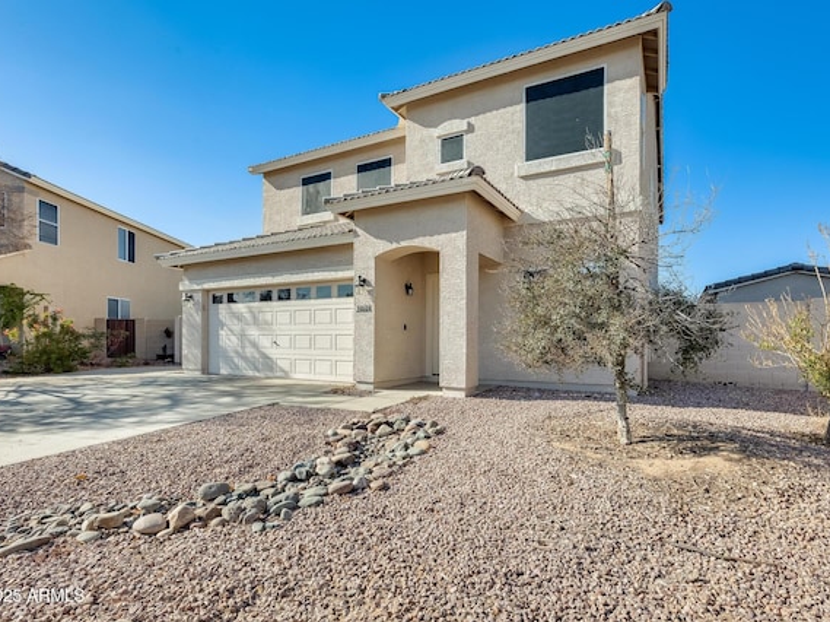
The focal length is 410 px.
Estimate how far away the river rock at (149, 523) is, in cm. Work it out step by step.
Edges: (132, 524), (167, 524)
Physical size ≈ 30.9 cm
Size in pixels = 167 − 132 = 35 px
Distance from the camera = focal length × physical size ÷ size in pixels = 410 × 30.9 ÷ 35 = 362.0 cm
